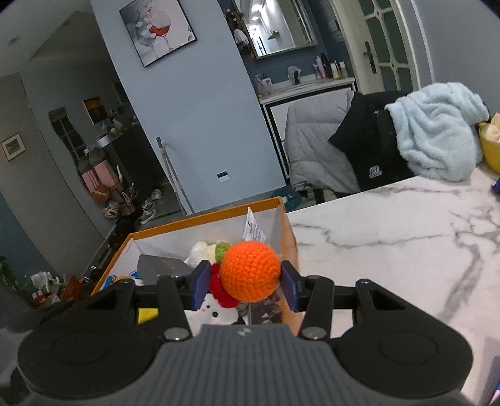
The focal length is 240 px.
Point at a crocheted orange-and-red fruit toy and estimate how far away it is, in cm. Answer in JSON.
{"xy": [248, 275], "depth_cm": 12.4}
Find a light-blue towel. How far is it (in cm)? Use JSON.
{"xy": [437, 137], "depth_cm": 37.8}
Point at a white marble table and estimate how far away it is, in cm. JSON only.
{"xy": [406, 237], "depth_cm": 32.2}
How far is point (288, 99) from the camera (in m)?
1.618
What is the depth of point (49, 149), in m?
1.768
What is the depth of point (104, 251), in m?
2.189
